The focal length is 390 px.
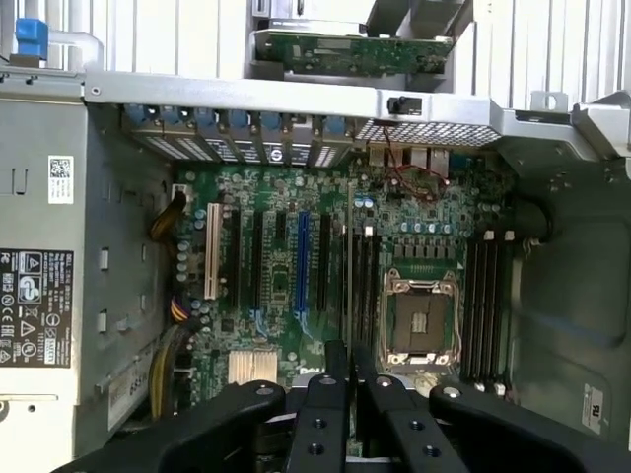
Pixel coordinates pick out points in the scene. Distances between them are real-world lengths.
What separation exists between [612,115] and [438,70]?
0.158 metres

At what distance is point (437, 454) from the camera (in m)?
0.074

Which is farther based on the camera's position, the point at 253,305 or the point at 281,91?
the point at 253,305

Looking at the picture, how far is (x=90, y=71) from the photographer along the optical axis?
0.204 meters

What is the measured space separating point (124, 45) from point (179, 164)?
0.129m

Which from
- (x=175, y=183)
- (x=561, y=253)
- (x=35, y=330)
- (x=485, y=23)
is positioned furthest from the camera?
(x=485, y=23)

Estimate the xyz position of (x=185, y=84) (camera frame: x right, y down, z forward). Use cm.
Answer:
(-6.9, -8.4, 20.7)

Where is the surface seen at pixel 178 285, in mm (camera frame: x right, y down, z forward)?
(-125, 41, 358)

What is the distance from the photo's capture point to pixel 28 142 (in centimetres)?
20.6

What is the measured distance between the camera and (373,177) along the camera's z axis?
36.8 centimetres

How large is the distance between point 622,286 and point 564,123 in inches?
4.60

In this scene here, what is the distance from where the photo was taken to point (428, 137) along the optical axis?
0.273 m

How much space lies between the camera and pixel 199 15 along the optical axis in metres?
0.372

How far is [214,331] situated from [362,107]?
0.247 m

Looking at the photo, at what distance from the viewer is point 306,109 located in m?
0.213

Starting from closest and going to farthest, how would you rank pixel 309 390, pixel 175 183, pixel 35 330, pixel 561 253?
pixel 309 390 → pixel 35 330 → pixel 561 253 → pixel 175 183

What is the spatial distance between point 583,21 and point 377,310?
37.5 cm

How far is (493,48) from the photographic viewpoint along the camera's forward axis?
0.398 metres

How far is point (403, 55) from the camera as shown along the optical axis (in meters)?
0.326

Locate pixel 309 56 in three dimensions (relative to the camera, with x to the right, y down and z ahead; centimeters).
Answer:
(-0.5, -16.0, 33.4)

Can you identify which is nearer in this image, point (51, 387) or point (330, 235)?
point (51, 387)

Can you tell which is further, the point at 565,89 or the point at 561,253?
the point at 565,89

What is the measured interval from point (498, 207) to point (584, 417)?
0.611 feet
